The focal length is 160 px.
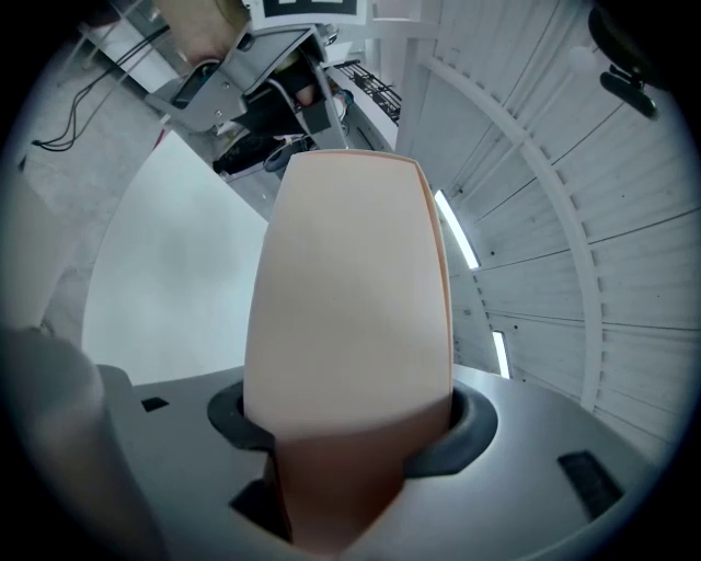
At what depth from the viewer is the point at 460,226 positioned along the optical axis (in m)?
1.920

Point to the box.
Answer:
(351,307)

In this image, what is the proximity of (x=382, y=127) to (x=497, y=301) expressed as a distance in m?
4.446

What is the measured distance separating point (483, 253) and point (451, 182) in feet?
3.994

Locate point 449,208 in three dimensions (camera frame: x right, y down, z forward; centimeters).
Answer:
(134.4, -93.4, 197.0)

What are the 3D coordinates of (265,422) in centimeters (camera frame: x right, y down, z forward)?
(-3.6, 6.2, 5.2)

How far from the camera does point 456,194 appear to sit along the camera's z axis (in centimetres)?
220.3

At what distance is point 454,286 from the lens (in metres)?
3.395

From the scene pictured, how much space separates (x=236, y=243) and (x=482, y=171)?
2.543 meters

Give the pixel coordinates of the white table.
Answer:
[164,275]

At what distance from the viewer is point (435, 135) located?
1.922 m

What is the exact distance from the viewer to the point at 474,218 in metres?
2.039

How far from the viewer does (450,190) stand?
7.482 ft

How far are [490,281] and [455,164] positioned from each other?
1.845 meters

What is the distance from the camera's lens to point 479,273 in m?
2.389

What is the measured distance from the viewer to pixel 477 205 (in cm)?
187.8
